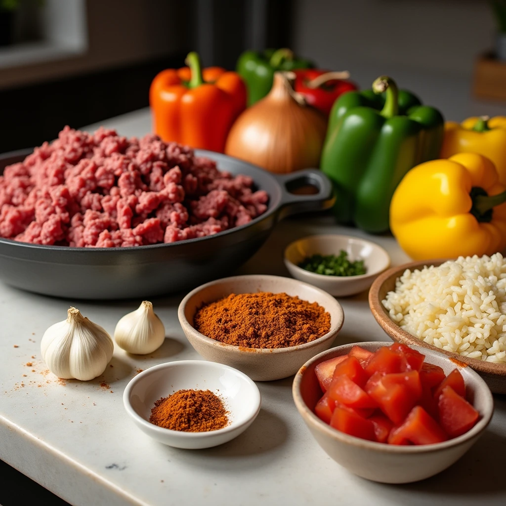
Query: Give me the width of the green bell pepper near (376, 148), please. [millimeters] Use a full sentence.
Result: The real-world width of the green bell pepper near (376, 148) is close to 95 mm.
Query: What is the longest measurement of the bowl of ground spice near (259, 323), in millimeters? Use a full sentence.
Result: In the real world, the longest dimension of the bowl of ground spice near (259, 323) is about 107 mm.
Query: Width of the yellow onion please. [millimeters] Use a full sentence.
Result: The span of the yellow onion from edge to edge is 90 mm.
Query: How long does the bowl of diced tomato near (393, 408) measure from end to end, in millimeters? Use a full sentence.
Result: The estimate for the length of the bowl of diced tomato near (393, 408) is 107 mm.
